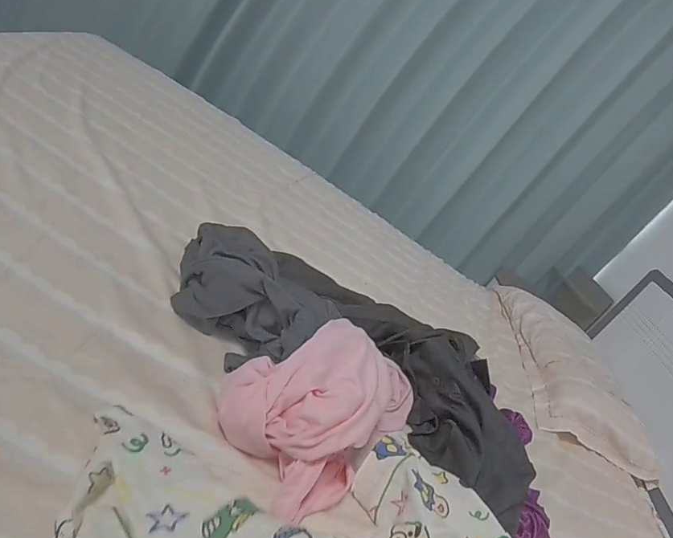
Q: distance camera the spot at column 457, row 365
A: 52.8 cm.
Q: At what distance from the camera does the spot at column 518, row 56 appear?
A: 135.0 cm.
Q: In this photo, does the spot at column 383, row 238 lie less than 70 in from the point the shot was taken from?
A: Yep.
